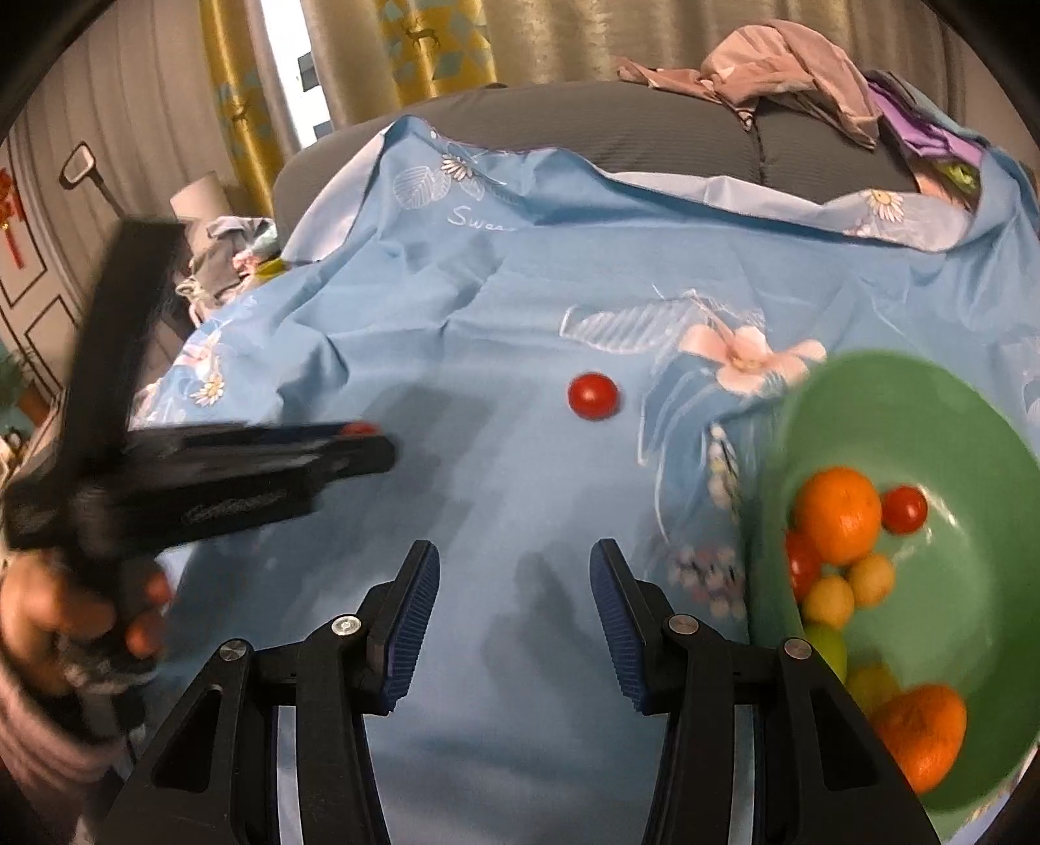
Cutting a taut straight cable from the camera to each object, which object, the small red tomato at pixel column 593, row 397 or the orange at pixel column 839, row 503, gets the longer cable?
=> The small red tomato
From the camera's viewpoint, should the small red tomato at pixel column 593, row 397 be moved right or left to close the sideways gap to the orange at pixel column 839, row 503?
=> Right
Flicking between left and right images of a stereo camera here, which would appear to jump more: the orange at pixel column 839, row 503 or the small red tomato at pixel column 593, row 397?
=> The orange
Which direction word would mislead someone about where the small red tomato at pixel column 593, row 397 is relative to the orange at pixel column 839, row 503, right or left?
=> Right
